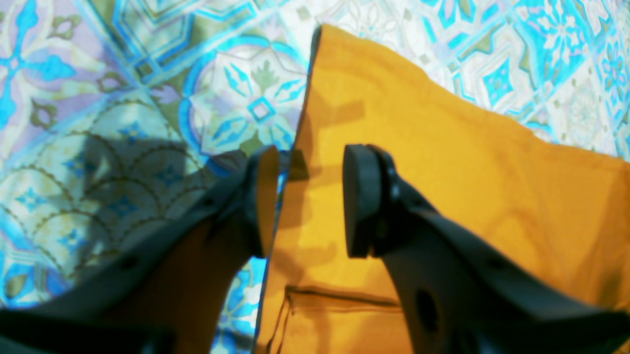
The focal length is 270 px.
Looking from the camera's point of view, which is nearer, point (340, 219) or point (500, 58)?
point (340, 219)

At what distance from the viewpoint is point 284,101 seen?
0.169 m

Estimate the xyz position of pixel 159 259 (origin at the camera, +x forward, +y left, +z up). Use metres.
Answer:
(0.061, 0.037, -0.018)

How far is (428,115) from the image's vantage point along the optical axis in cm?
20.3

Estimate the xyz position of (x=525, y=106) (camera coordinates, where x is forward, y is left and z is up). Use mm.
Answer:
(236, -183, 65)

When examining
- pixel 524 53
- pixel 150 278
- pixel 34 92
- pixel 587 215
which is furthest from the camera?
pixel 587 215

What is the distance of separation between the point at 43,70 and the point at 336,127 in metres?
0.158

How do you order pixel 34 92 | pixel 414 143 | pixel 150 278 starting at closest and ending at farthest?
pixel 150 278, pixel 34 92, pixel 414 143

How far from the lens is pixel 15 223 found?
0.131m

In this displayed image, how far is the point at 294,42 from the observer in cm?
16.9

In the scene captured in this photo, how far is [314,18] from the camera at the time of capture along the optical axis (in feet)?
0.564

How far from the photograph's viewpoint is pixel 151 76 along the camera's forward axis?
0.145 meters

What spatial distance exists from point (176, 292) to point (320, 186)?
4.86 inches

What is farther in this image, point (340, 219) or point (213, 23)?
point (340, 219)

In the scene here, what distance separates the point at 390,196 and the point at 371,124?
11.1 cm

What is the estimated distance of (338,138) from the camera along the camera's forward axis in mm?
180

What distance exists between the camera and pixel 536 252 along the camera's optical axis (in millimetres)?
254

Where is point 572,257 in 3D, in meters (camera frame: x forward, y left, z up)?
(0.273, -0.261, -0.081)

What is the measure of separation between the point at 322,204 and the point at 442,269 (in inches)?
4.64

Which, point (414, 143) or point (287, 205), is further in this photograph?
point (414, 143)

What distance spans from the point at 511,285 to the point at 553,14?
0.306m

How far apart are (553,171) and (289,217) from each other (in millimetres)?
257

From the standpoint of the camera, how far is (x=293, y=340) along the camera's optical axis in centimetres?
18.4
